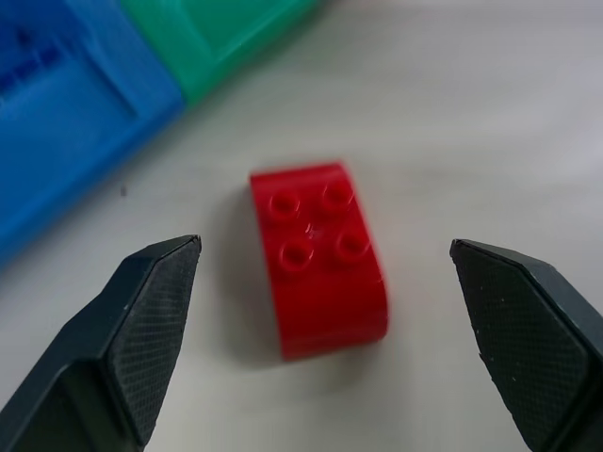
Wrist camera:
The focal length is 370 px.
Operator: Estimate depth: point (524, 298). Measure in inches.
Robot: The depth is 2.8 in.
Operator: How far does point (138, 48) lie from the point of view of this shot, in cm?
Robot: The camera is 11.8 cm from point (138, 48).
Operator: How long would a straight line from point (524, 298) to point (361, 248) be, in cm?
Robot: ~4.8 cm
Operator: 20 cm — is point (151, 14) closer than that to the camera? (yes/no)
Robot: yes
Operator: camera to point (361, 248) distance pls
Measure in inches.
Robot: About 4.4 in from the camera.
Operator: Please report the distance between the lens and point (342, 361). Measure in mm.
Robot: The depth is 115 mm.
